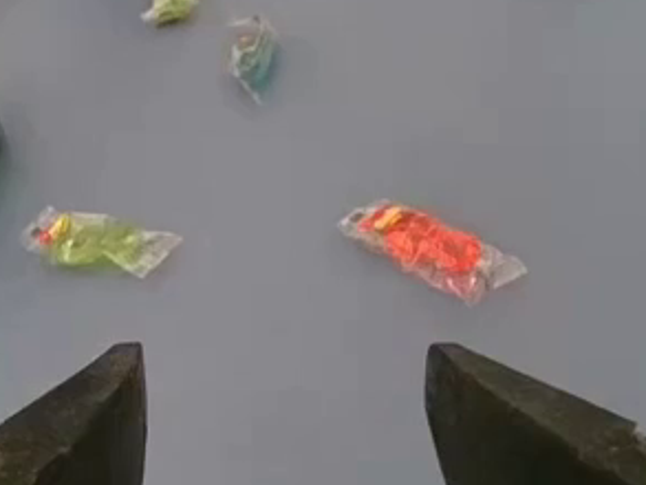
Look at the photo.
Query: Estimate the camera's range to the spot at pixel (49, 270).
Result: 0.348 m
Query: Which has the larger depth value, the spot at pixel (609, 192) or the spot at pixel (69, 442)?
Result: The spot at pixel (609, 192)
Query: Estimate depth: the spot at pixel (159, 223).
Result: 0.363 m
